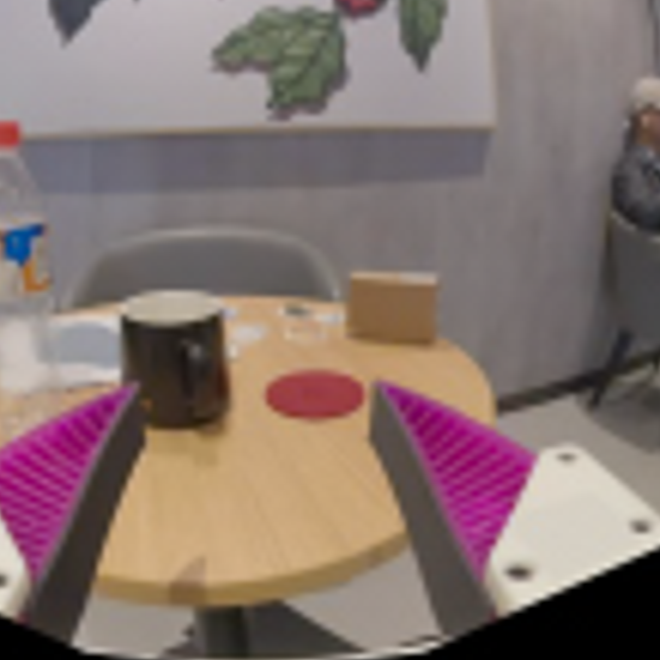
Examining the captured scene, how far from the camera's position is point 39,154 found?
1.285 metres

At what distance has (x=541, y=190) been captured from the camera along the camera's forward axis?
5.655ft

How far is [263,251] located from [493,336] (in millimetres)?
950

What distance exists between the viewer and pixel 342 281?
163.6 centimetres

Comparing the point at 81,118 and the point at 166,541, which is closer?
the point at 166,541

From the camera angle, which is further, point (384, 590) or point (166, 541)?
point (384, 590)

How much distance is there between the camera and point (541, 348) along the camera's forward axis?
196.0 centimetres

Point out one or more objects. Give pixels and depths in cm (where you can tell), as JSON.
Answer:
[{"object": "flat red round coaster", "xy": [317, 396], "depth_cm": 48.5}, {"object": "clear plastic water bottle", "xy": [3, 257]}, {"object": "brown paper bag", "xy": [396, 305], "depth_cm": 60.8}, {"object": "dark cup", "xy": [178, 372], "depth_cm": 40.4}, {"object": "round wooden table", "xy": [245, 517], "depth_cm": 32.3}, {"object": "grey chair", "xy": [208, 275], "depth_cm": 135.3}]

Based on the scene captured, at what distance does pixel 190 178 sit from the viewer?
4.651 feet

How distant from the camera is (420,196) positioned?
1.608 meters

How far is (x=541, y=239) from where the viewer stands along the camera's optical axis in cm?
178.9

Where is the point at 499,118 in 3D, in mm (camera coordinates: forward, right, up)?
(1594, 581, 662)

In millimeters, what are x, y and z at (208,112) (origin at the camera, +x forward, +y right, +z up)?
(1339, -329, 592)

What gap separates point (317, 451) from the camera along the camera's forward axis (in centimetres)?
40.3

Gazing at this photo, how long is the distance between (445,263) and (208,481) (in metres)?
1.460

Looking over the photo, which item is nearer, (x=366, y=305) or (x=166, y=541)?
(x=166, y=541)

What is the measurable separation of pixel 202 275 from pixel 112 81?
23.50 inches

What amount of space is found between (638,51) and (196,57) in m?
1.749
